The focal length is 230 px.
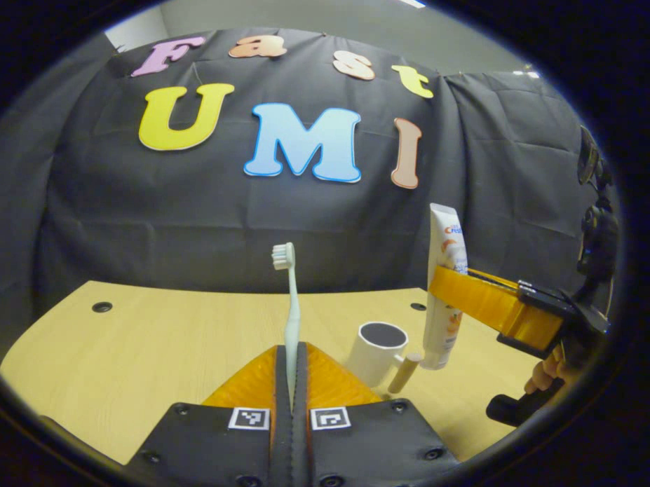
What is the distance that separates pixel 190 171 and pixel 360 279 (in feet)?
2.601

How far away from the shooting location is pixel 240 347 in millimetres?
369

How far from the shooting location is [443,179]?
3.102ft

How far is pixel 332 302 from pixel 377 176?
1.848ft

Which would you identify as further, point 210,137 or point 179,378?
point 210,137

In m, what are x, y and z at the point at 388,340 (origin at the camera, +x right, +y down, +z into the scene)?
(0.097, 0.157, 0.292)

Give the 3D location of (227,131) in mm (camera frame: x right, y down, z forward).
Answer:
(-321, -454, 640)

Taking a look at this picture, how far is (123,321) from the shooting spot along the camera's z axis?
317 mm

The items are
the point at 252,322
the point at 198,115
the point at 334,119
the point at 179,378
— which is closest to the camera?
the point at 179,378

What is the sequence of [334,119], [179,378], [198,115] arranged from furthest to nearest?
[334,119] → [198,115] → [179,378]

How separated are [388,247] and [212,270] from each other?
69.8 cm

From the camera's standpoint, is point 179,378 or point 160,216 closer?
point 179,378

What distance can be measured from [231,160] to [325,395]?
0.775 metres

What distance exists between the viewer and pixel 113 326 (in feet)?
0.940

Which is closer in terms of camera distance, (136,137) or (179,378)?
(179,378)

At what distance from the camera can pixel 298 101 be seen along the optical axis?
69.6cm

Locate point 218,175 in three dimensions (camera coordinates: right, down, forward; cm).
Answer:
(-34.7, -26.5, 65.8)

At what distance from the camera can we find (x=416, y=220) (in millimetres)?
941

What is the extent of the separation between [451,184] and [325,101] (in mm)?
725

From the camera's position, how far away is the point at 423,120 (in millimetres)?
862

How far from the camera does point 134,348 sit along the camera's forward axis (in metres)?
0.255

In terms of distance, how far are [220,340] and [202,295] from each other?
230 mm

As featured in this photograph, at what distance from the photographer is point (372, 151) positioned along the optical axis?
813 mm
